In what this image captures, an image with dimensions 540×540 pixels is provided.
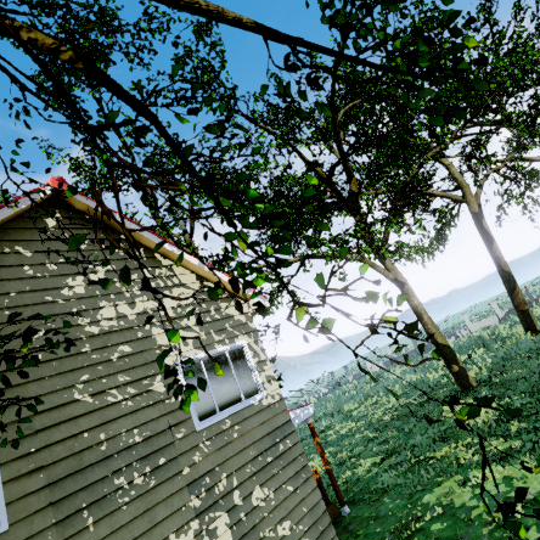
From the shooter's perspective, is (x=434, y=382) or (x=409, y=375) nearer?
(x=434, y=382)

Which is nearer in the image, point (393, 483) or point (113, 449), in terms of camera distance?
point (113, 449)

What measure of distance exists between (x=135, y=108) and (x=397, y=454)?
52.4ft

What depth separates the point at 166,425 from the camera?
781 cm

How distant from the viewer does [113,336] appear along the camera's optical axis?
7.89m

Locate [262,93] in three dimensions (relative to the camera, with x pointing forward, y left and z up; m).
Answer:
(2.56, 0.05, 1.22)

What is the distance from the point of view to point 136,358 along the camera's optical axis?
8.00 meters

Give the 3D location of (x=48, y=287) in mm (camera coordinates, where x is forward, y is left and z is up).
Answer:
(7474, 3884, -242)

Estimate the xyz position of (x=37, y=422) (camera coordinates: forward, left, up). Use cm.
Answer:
(658, 343, -222)

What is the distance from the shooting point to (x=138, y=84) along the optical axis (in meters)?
2.43

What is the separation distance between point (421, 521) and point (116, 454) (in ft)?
24.1

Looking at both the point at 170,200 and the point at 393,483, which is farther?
the point at 393,483

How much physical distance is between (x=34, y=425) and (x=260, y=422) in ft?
14.4

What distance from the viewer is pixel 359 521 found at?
11564 mm

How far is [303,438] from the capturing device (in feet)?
91.2

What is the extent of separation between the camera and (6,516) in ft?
19.5

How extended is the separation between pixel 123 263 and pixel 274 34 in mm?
7185

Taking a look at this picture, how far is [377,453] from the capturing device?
16.5 meters

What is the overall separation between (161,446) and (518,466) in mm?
8600

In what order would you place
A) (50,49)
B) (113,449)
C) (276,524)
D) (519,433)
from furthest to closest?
(519,433), (276,524), (113,449), (50,49)

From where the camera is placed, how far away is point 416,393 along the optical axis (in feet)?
78.8

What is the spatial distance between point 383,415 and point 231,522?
1712 centimetres

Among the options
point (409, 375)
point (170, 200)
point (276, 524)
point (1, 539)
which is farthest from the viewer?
point (409, 375)
